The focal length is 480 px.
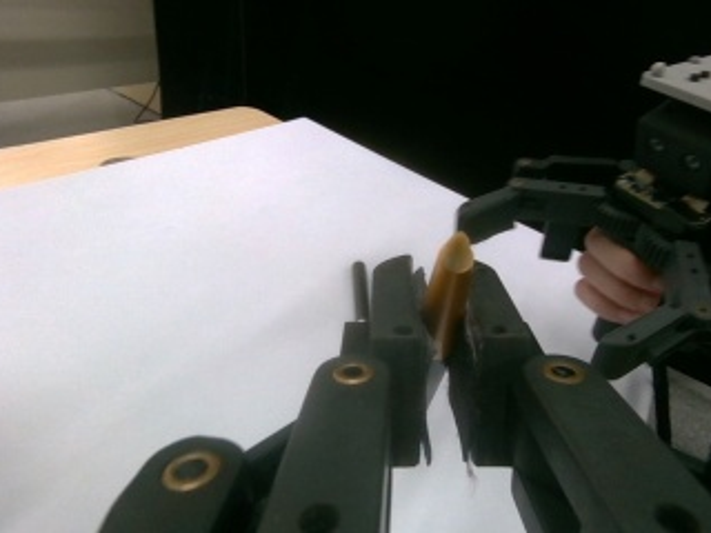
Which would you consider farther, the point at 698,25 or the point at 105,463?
the point at 698,25

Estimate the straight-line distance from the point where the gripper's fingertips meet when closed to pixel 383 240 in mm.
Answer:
345

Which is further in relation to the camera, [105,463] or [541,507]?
[105,463]

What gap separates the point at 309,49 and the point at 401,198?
901 mm

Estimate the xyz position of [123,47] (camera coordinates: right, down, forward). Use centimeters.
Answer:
(-76.4, -72.3, 163.1)

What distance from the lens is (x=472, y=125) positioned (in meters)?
1.038

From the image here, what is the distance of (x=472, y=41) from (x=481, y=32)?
0.025m

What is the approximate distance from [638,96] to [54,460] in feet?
3.157

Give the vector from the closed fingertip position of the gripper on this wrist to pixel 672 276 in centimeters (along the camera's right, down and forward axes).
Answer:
(12.3, -0.3, 9.0)

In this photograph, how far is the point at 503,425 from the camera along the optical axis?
0.260 ft

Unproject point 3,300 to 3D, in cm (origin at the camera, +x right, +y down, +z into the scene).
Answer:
(-21.3, 2.1, 30.4)

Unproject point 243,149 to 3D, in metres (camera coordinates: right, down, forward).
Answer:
(-0.124, -0.130, 0.544)

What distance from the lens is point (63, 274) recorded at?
0.332m

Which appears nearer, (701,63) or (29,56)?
(701,63)

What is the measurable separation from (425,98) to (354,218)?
71.8 cm

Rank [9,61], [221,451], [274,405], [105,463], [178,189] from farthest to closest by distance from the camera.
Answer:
[9,61] → [178,189] → [274,405] → [105,463] → [221,451]

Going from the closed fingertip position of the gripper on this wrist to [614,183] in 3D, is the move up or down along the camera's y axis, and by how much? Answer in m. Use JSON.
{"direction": "up", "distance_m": 0.051}

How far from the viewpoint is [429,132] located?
1113 mm

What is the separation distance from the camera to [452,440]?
0.289m

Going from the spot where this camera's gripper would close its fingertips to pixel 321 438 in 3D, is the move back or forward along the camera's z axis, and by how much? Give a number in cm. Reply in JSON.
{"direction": "back", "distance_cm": 5.4}

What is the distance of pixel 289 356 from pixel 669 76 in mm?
258

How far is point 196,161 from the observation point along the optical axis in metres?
0.500

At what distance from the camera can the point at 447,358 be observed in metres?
0.091

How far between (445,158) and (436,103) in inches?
4.95

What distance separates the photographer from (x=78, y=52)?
4.992 feet

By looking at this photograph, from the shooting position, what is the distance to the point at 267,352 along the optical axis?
316 millimetres

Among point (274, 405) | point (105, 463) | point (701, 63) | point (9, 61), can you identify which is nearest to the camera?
point (701, 63)
